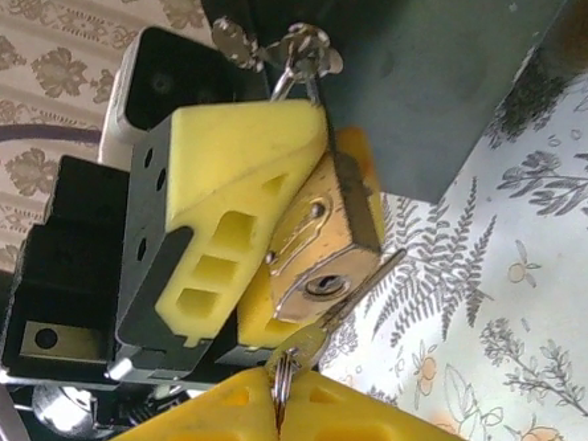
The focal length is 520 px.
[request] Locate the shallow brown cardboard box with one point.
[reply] not in view
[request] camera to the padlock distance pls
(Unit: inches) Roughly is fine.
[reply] 4 in
